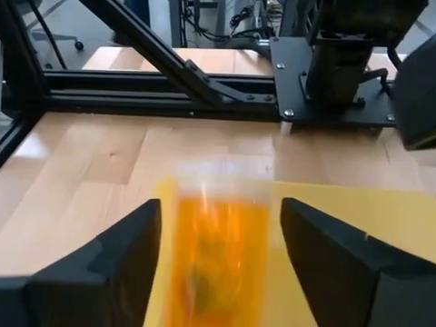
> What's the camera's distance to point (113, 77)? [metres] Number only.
0.372
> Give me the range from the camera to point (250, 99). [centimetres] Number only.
33.6
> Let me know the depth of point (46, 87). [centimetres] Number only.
34.4
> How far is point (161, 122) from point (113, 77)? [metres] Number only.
0.096
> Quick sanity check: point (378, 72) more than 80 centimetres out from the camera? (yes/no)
No.
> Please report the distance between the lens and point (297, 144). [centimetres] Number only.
32.1
